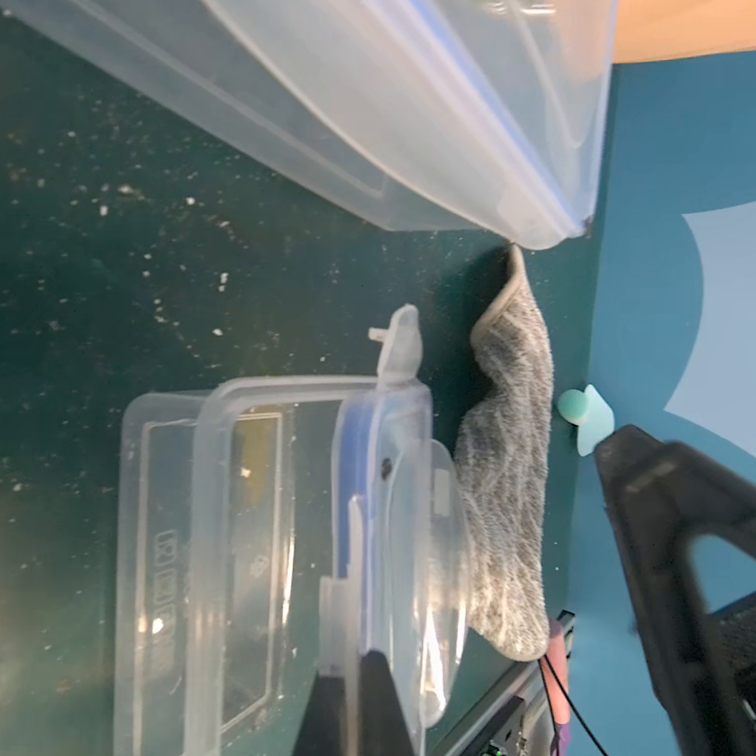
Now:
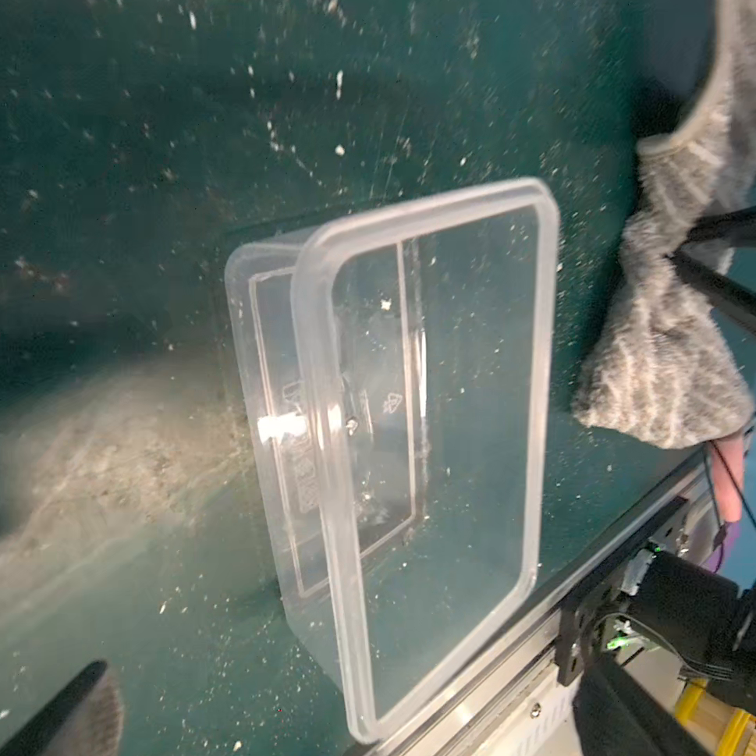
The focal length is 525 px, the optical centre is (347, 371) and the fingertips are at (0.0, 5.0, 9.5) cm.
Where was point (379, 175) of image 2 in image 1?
[249, 358]
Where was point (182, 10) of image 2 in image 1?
[96, 201]
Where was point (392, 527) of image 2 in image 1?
[247, 705]
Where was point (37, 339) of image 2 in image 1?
out of view
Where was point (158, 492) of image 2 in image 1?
out of view
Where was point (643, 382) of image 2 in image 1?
[481, 564]
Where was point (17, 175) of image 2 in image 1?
out of view
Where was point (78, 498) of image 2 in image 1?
out of view
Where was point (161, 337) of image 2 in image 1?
[8, 475]
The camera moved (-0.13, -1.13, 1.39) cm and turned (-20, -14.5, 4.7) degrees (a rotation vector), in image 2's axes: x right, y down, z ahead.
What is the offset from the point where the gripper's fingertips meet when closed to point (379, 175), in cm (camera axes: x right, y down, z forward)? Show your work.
Same point in image 1: (249, 358)
Lens distortion: small
With the camera's turn undone = (249, 358) rotated by (20, 14.5, -4.7) degrees = (373, 169)
Shift in x = 373 − 379 = -6 px, too small to triangulate
Depth by eye ≈ 16.1 cm
Right of the camera ≈ 1.0 cm
Down from the camera ≈ -5.6 cm
Offset = (right, down, depth) − fingertips = (1.0, -5.6, 16.1) − (0.0, 5.0, 9.5) = (1.0, -10.6, 6.6) cm
Would closing now pinch that exact spot? no
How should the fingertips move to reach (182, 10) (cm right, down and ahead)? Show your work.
Same point in image 1: (96, 201)
Lens distortion: small
With the camera's turn undone = (96, 201) rotated by (20, 14.5, -4.7) degrees = (194, 11)
Shift in x = 194 − 182 = 12 px
Pixels from centre = 194 − 347 = -153 px
Depth = (focal length × move right − pixels from centre × move ahead) / shift = (525 × (-0.13) − (-153) × 1.39) / 12 = (-68.25 − (-212.67)) / 12 = 144.42 / 12 = 12.0 cm
Right of the camera ≈ -3.8 cm
Down from the camera ≈ -7.7 cm
Offset = (right, down, depth) − fingertips = (-3.8, -7.7, 12.0) − (0.0, 5.0, 9.5) = (-3.8, -12.7, 2.5) cm
Would closing now pinch that exact spot? no
